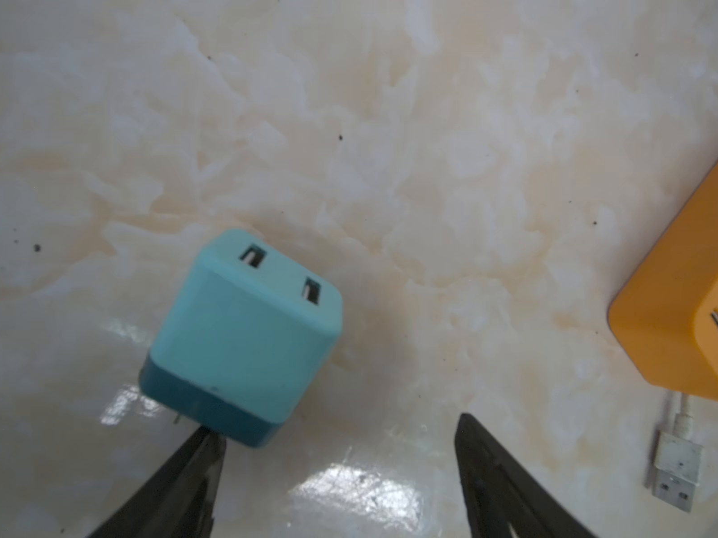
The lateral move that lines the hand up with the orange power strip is 5.1 inches right.
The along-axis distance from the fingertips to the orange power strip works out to 1.2 inches.
